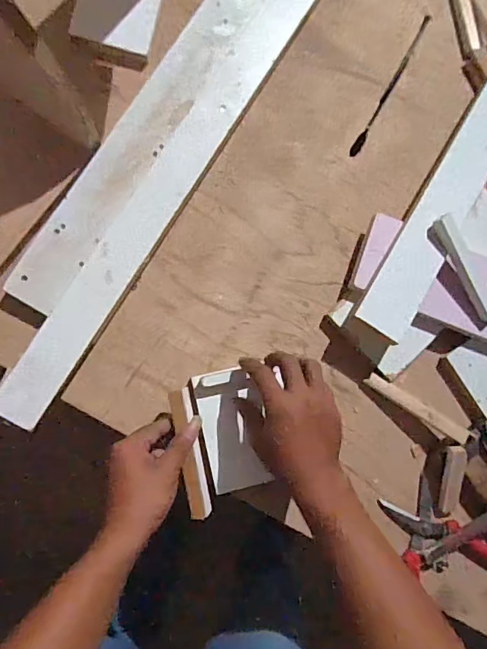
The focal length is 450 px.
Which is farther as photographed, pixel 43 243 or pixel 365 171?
pixel 365 171

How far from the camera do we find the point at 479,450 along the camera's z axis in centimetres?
56.3

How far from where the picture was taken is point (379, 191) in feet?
2.03

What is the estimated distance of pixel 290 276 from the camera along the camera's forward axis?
0.58 meters

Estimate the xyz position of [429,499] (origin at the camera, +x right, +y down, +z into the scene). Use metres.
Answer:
(0.234, 0.220, 0.572)

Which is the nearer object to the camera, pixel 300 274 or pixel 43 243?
pixel 43 243

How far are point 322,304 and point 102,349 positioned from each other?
27.9 centimetres

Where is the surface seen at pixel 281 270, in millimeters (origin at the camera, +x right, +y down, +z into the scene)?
(48, -69, 578)

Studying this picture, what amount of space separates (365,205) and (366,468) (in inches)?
13.62

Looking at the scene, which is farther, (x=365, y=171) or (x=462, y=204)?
(x=365, y=171)

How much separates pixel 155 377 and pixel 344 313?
0.25 m

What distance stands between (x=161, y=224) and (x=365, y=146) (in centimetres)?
30.2

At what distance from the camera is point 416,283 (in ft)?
1.78

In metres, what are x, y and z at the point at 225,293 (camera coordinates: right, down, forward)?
(-0.022, -0.039, 0.567)

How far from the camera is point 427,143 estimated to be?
2.067ft

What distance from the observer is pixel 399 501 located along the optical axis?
0.58m

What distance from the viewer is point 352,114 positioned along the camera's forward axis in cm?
61.4

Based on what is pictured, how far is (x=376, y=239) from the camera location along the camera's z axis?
0.57 metres

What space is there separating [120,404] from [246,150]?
13.84 inches

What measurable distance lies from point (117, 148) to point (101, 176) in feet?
0.13

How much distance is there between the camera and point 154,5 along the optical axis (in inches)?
22.20
